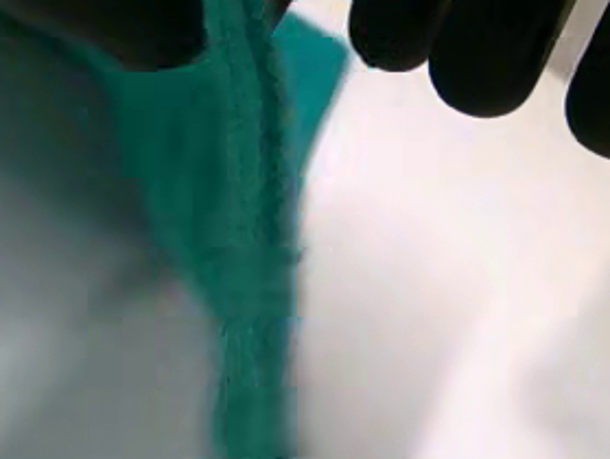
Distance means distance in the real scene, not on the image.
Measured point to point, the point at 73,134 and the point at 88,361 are 94 millimeters apart.
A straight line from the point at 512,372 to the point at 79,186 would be 162 millimeters long.
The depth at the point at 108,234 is 264 millimeters.
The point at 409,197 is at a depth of 369 millimeters.
